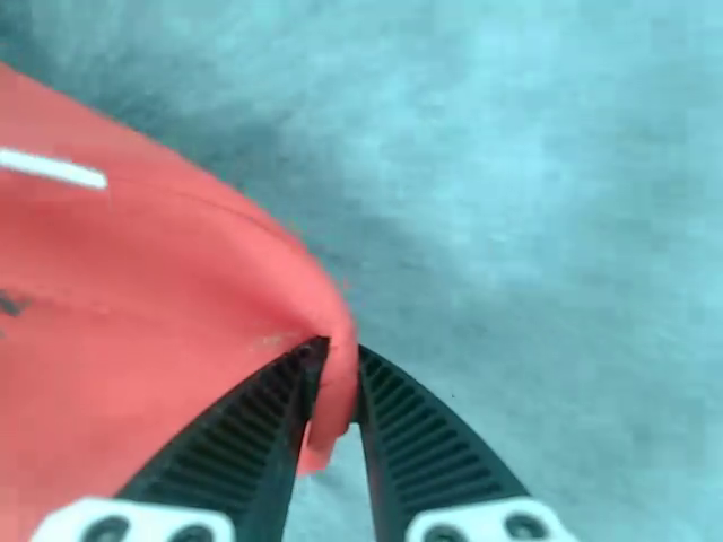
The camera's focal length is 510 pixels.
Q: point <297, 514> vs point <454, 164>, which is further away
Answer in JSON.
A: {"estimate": "point <297, 514>"}
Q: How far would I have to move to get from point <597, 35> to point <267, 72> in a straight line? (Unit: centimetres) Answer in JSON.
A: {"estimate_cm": 8.4}
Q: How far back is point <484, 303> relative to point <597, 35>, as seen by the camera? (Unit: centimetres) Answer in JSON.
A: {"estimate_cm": 2.7}
